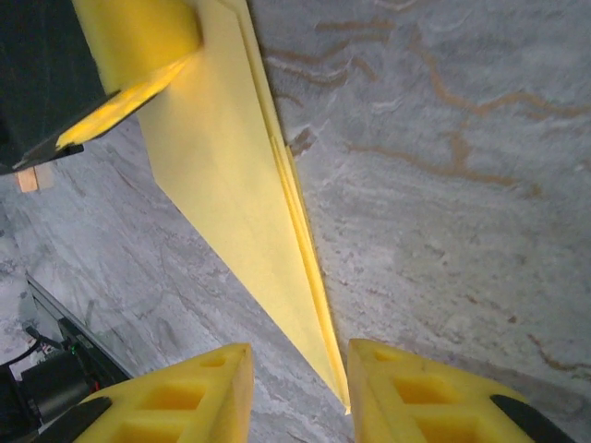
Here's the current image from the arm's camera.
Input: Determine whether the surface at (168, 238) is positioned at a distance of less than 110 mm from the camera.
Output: No
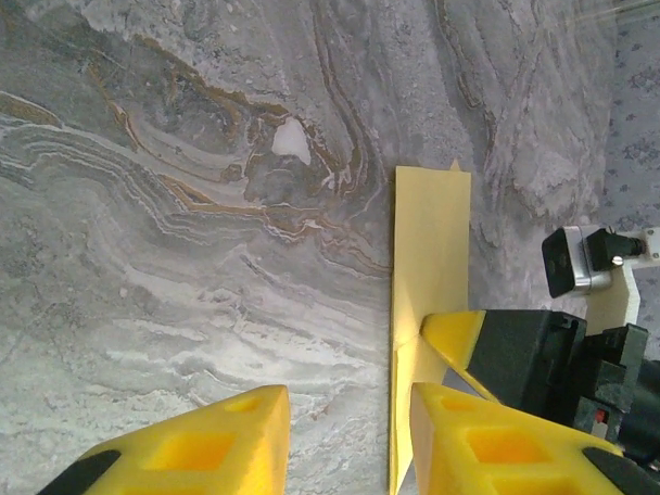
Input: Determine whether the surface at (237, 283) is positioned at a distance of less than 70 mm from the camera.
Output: No
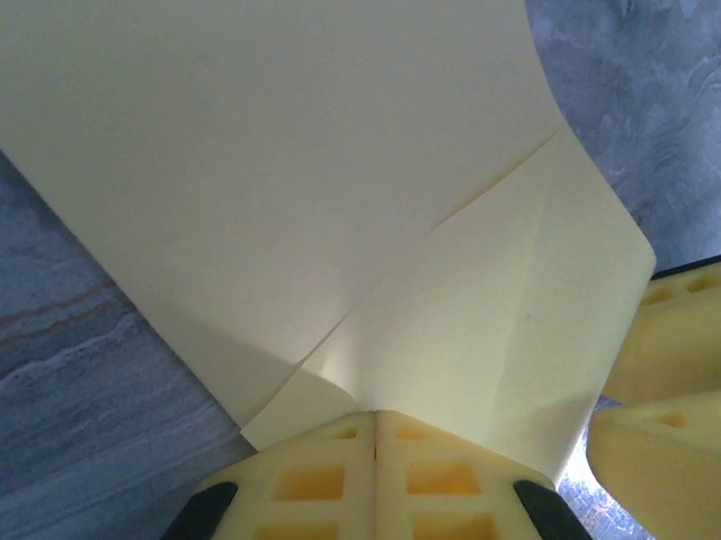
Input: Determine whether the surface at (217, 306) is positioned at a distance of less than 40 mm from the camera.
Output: No
